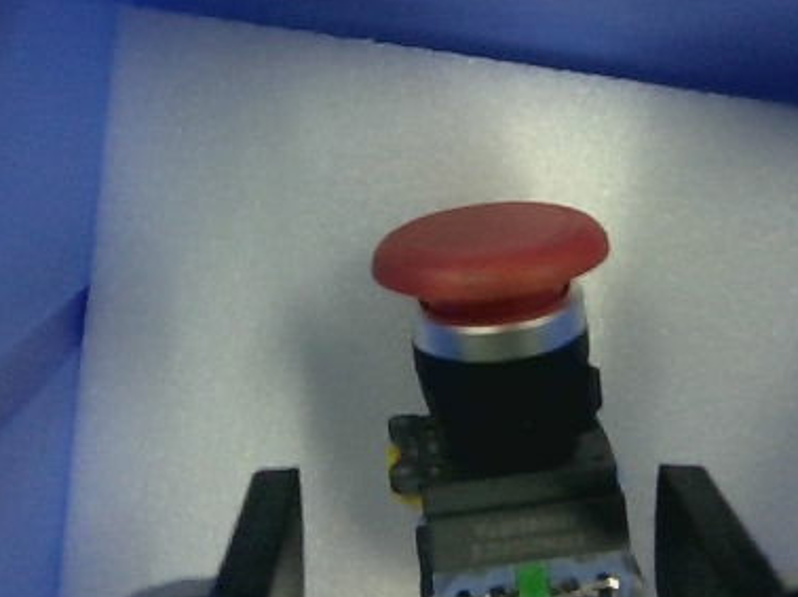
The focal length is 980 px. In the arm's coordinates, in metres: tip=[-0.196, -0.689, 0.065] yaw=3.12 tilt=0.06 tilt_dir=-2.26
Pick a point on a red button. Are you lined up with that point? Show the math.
Red button: pixel (492, 254)
Going straight down, the gripper lands at: (477, 519)
Offset right in the image ≈ 0.003 m
Offset up in the image ≈ 0.044 m
Image right, in the arm's axes = (cos(yaw), sin(yaw)) = (cos(3.12), sin(3.12)) = (-1.000, 0.022)
Image up, in the arm's axes = (-sin(yaw), cos(yaw)) = (-0.022, -1.000)
Move = offset right × image right + offset up × image up = 0.003 × (-1.000, 0.022) + 0.044 × (-0.022, -1.000) = (-0.004, -0.044) m
Target = tip + move = (-0.196, -0.689) + (-0.004, -0.044) = (-0.200, -0.733) m
Length of the move = √((-0.004)² + (-0.044)²) = 0.044 m
Lined up (within 0.02 m)? 0.044 ≥ 0.02, so no
